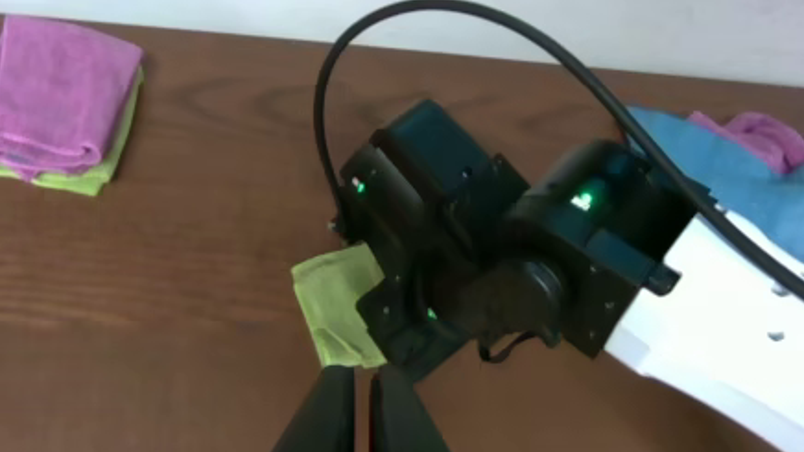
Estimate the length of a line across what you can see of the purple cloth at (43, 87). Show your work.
Physical size ≈ 14.3 cm
Endpoints: (14, 169), (66, 24)
Apparent size = √((66 − 14)² + (169 − 24)²) = 154 px
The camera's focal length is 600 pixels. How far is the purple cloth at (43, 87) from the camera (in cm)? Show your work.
Distance from the camera = focal length × physical size ÷ apparent size = 600 × 14.3 ÷ 154 = 55.7 cm
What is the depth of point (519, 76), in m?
0.758
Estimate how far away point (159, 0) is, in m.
0.676
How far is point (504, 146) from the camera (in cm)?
68.9
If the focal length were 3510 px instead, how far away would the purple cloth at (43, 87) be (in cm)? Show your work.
Distance from the camera = focal length × physical size ÷ apparent size = 3510 × 14.3 ÷ 154 = 325.9 cm
